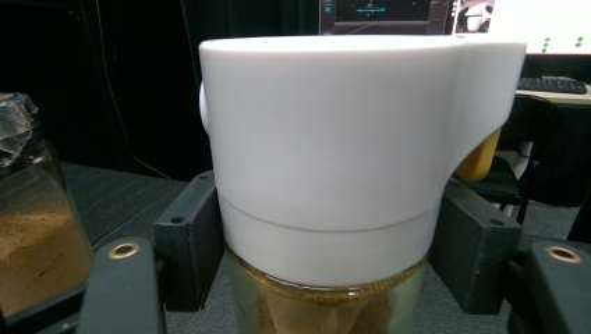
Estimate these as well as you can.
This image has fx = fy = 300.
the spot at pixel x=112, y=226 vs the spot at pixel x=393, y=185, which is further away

spot at pixel x=112, y=226

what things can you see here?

i can see a white plastic top on a clear container, two gripper fingers, another clear container of brown powder, a chair, a keyboard and some screens.

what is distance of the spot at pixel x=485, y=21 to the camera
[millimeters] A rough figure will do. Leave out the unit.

1674

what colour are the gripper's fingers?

they're dark grey, close to black.

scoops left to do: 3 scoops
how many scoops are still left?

there are 3 scoops left.

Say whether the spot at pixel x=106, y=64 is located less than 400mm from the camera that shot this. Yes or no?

no

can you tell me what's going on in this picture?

a dark gripper has its fingers on either side of a white plastic piece sitting on a clear container with something brown in it, with a desk and screens behind.

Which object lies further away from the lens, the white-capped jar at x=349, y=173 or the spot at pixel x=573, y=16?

spot at pixel x=573, y=16

